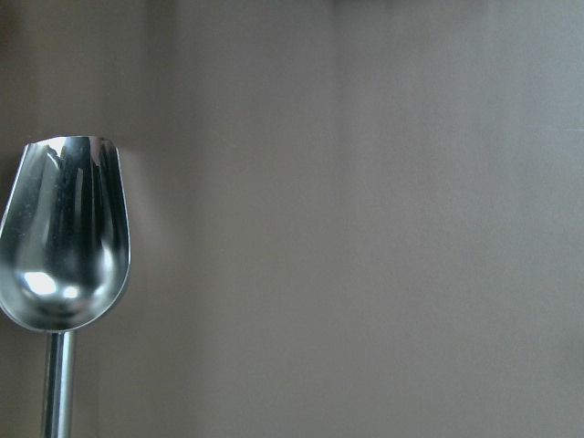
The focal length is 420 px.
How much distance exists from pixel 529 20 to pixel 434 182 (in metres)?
0.15

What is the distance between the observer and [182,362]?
1.121 ft

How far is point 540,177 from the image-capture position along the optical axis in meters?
0.35

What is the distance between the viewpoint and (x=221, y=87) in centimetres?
33.8

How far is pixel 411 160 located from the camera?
0.34 metres

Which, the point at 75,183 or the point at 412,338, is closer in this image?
the point at 75,183

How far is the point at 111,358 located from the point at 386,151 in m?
0.28

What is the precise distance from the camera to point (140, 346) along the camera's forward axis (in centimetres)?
34.0

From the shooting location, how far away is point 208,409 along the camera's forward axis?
343 millimetres

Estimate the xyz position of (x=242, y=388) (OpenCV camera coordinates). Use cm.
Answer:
(-4.1, 13.9, 34.3)

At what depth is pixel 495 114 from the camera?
13.55 inches

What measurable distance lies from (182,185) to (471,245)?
24.0 centimetres

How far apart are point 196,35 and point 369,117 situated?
0.502ft

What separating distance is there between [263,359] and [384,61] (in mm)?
261

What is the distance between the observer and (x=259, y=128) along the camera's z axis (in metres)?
0.34

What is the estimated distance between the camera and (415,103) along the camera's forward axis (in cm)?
34.2

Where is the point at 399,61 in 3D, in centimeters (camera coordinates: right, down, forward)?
(8.6, -12.6, 34.1)

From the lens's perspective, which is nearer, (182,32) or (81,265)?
(81,265)

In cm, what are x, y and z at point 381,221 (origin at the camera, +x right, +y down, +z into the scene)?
(7.2, 0.3, 34.4)

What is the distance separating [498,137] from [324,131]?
5.62 inches
